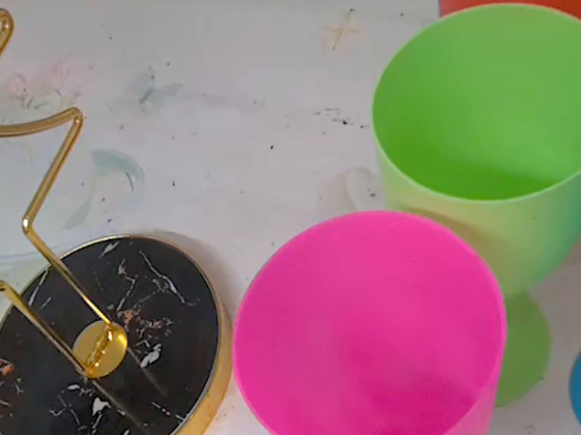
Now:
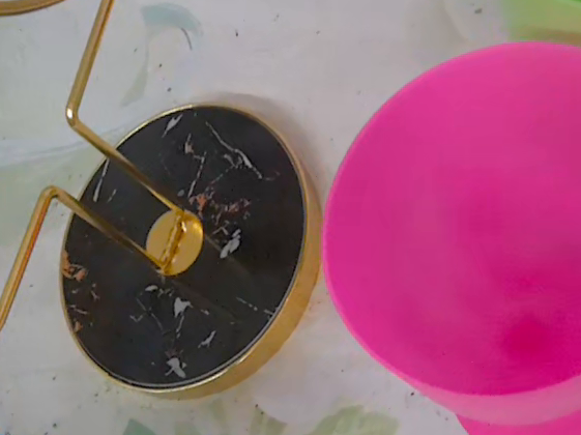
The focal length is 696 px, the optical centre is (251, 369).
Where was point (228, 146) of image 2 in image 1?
[157, 273]
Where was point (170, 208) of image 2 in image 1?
[100, 318]
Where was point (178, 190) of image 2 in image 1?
[109, 303]
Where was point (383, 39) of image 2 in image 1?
[296, 204]
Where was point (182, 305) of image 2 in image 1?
[101, 404]
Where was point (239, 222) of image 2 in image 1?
[160, 337]
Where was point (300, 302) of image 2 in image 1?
[209, 412]
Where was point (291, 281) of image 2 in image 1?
[202, 392]
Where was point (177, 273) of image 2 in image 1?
[99, 376]
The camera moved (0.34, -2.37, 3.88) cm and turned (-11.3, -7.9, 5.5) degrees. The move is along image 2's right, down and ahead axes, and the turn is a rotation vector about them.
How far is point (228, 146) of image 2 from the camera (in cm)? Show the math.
Match in image 1: (157, 273)
Lens distortion: small, but non-square pixels can throw off triangulation
Depth by eye ~ 37.6 cm
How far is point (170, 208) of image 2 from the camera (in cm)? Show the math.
Match in image 1: (100, 318)
Lens distortion: small, but non-square pixels can throw off triangulation
Depth by eye ~ 38.4 cm
